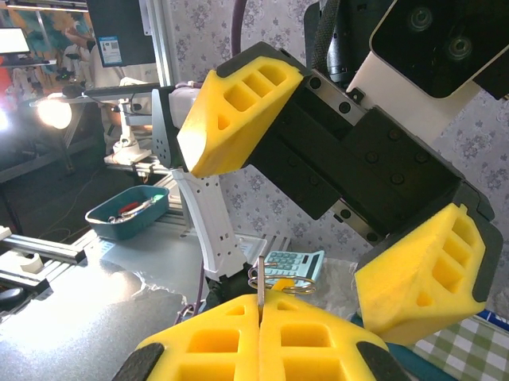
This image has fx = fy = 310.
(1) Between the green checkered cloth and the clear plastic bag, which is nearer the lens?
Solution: The green checkered cloth
